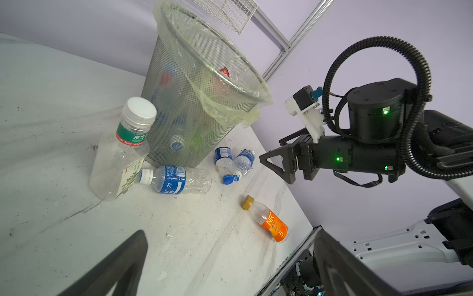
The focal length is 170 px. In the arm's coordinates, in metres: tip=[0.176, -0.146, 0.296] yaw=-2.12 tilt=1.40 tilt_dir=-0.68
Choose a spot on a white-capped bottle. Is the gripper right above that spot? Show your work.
White-capped bottle: pixel (124, 147)
Going straight down, the gripper lands: below the picture
Offset right in the picture ≈ -0.091 m
Offset up in the picture ≈ 0.151 m
Picture right, in the arm's axes = (cos(yaw), sin(yaw)) = (cos(-2.12), sin(-2.12)) = (-0.522, -0.853)
Picture up, in the arm's axes = (-sin(yaw), cos(yaw)) = (0.853, -0.522)
Move = offset right · picture right + offset up · picture up = -0.091 · (-0.522, -0.853) + 0.151 · (0.853, -0.522) = (0.176, -0.001) m
New position = tip + move = (0.176, -0.146) + (0.176, -0.001) = (0.352, -0.147) m
Distance to move = √(0.176² + (-0.001)²) = 0.176 m
Lined up (within 0.02 m)? 0.176 ≥ 0.02, so no
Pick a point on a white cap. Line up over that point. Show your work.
White cap: pixel (138, 112)
Going straight down, the gripper lands: below the picture
Offset right in the picture ≈ -0.092 m
Offset up in the picture ≈ 0.158 m
Picture right, in the arm's axes = (cos(yaw), sin(yaw)) = (cos(-2.12), sin(-2.12)) = (-0.522, -0.853)
Picture up, in the arm's axes = (-sin(yaw), cos(yaw)) = (0.853, -0.522)
Move = offset right · picture right + offset up · picture up = -0.092 · (-0.522, -0.853) + 0.158 · (0.853, -0.522) = (0.183, -0.004) m
New position = tip + move = (0.176, -0.146) + (0.183, -0.004) = (0.359, -0.150) m
Distance to move = √(0.183² + (-0.004)²) = 0.183 m
Lined up before moving (within 0.02 m)? 0.183 ≥ 0.02, so no
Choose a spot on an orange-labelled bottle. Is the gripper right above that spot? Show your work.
Orange-labelled bottle: pixel (261, 214)
Going straight down, the gripper lands: below the picture
Offset right in the picture ≈ 0.293 m
Offset up in the picture ≈ 0.225 m
Picture right, in the arm's axes = (cos(yaw), sin(yaw)) = (cos(-2.12), sin(-2.12)) = (-0.522, -0.853)
Picture up, in the arm's axes = (-sin(yaw), cos(yaw)) = (0.853, -0.522)
Move = offset right · picture right + offset up · picture up = 0.293 · (-0.522, -0.853) + 0.225 · (0.853, -0.522) = (0.039, -0.367) m
New position = tip + move = (0.176, -0.146) + (0.039, -0.367) = (0.215, -0.513) m
Distance to move = √(0.039² + (-0.367)²) = 0.369 m
Lined up (within 0.02 m)? 0.369 ≥ 0.02, so no
